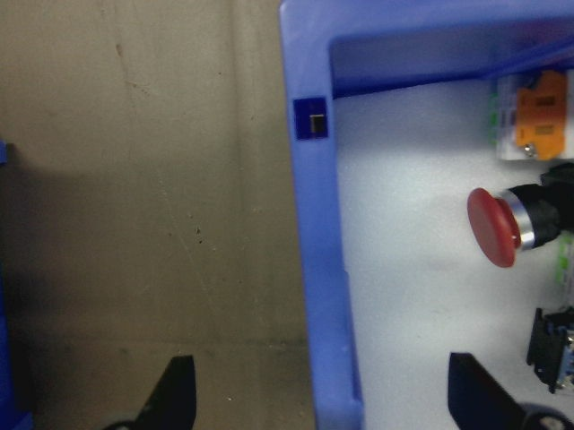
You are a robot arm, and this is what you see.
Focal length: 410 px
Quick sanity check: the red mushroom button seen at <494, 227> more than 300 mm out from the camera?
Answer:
no
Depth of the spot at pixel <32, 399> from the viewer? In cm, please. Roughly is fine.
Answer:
about 29 cm
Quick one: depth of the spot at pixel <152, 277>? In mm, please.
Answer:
about 257 mm
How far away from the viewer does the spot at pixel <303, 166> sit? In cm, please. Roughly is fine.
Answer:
about 11 cm
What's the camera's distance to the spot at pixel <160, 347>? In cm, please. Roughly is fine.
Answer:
about 27 cm
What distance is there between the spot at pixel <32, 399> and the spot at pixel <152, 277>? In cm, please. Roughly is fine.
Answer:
about 13 cm
